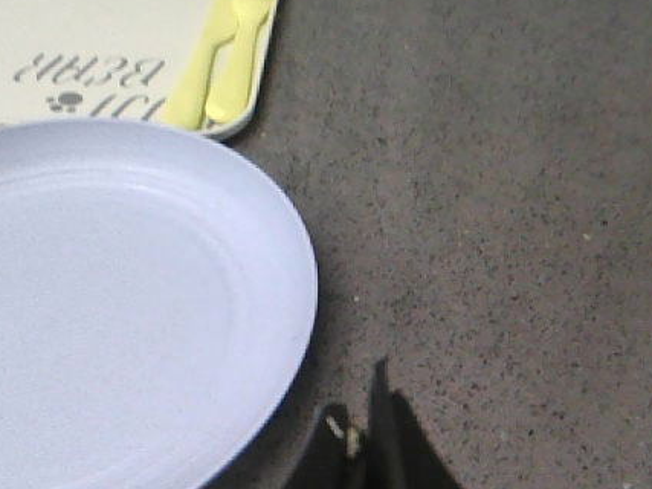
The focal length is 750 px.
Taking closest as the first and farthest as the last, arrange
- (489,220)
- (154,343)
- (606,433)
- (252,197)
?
(606,433) → (154,343) → (252,197) → (489,220)

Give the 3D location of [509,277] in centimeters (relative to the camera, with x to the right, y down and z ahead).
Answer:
(8.6, 1.5, 35.2)

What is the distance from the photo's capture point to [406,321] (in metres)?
0.334

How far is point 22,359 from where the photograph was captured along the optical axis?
0.319 meters

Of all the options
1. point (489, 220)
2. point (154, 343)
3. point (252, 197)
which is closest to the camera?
point (154, 343)

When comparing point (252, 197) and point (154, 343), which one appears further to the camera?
point (252, 197)

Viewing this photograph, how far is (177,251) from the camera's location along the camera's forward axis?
36.2 cm

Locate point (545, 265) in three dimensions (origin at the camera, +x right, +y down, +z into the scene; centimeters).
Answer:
(10.5, 1.0, 35.7)

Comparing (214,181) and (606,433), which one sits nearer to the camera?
(606,433)

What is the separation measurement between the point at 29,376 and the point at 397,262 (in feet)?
0.551

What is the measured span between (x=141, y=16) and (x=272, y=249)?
0.237 meters

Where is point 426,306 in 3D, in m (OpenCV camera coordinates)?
(0.046, 0.028, 0.340)

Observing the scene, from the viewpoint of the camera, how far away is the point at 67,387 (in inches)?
12.21

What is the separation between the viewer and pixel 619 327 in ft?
1.092

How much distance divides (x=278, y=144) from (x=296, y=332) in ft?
0.492

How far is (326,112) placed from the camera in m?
0.436

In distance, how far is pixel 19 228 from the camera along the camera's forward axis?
0.369 m

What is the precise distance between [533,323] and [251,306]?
126 mm

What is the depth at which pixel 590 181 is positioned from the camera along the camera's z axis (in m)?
0.398

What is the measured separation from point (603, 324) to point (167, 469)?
0.644ft

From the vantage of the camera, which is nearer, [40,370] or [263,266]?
[40,370]

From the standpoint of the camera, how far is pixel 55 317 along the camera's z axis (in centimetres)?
33.4

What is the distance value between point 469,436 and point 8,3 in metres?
0.407
